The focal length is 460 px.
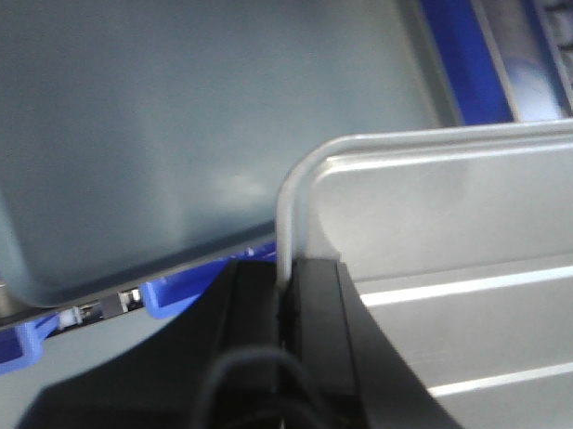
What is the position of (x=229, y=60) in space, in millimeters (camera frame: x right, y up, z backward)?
(-41, 111, -328)

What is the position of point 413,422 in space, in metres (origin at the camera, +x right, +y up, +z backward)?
(0.017, -0.027, -0.062)

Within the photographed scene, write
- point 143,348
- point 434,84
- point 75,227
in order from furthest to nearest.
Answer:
point 434,84 → point 75,227 → point 143,348

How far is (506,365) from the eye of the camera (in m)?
0.166

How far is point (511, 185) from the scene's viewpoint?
14.5 centimetres

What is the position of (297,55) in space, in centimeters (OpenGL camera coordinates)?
(0.8, 11.9, -34.1)

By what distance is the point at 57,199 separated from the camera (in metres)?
0.297

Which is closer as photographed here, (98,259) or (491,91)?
(98,259)

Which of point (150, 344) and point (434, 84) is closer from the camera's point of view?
point (150, 344)

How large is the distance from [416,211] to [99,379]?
102 millimetres

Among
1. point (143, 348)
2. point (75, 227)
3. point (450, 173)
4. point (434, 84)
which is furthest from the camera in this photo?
point (434, 84)

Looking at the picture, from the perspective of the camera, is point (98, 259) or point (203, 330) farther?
point (98, 259)

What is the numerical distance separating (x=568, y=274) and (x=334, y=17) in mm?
259

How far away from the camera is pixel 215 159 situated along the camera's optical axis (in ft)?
1.051

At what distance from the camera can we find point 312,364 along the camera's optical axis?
7.6 centimetres

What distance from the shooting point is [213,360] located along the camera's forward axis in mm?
72

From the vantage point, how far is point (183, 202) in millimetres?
313

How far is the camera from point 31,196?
0.293 metres

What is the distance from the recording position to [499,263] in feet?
0.505

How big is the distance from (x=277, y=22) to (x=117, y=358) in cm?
31.6

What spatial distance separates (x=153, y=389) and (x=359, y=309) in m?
0.047

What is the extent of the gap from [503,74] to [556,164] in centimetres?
25.0

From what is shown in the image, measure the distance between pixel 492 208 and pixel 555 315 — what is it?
2.24 inches
